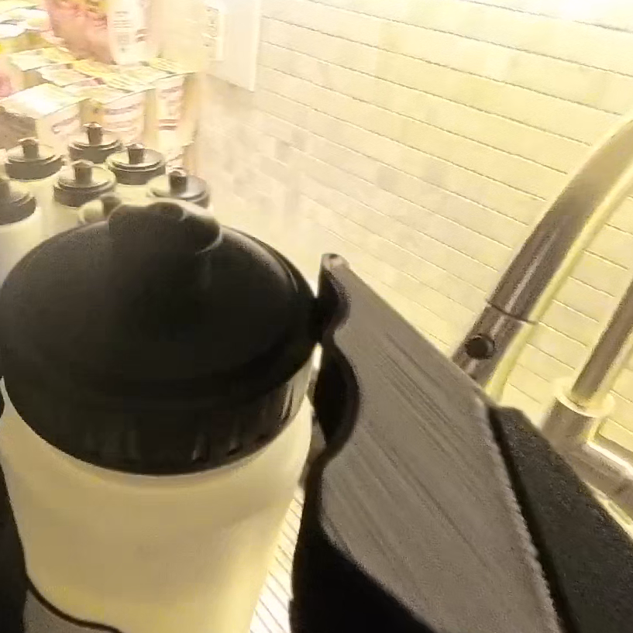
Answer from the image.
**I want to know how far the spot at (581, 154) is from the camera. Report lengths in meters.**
The camera is 0.580 m from the spot at (581, 154).

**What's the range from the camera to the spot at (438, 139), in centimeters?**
Close to 66.6 cm.

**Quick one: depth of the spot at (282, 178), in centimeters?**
Approximately 84.9 cm.

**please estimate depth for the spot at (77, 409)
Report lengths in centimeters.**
The camera is 10.1 cm from the spot at (77, 409).

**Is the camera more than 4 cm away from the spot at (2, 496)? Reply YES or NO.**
YES.

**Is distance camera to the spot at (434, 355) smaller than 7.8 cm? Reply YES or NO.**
NO.

